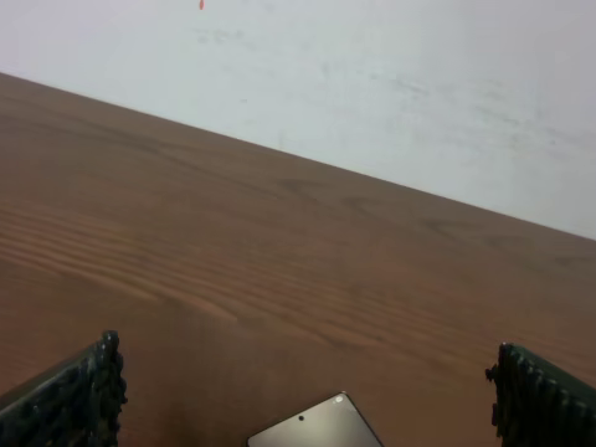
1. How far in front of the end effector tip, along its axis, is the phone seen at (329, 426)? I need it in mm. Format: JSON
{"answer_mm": 99}
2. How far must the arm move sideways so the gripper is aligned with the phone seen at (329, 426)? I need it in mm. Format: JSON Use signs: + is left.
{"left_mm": -6}
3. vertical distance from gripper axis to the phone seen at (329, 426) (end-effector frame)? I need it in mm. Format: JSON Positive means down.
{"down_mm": 153}
